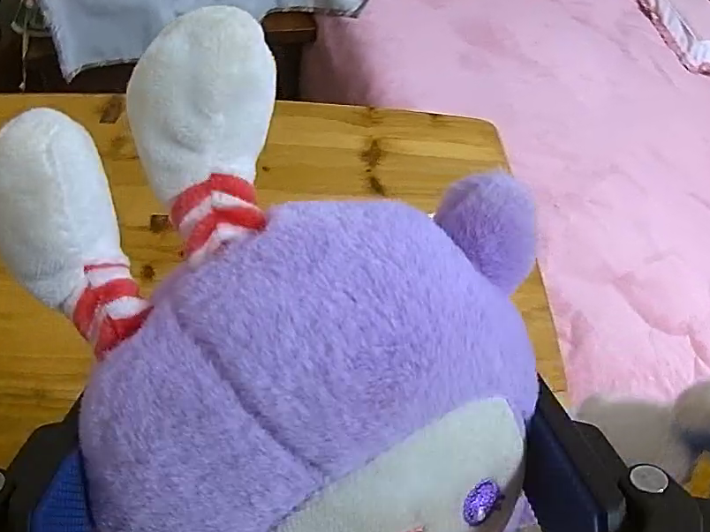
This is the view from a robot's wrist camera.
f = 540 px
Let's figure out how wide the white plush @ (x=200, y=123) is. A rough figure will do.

I'd estimate 26mm.

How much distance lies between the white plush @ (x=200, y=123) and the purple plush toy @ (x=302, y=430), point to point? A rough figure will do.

About 49mm, straight-line.

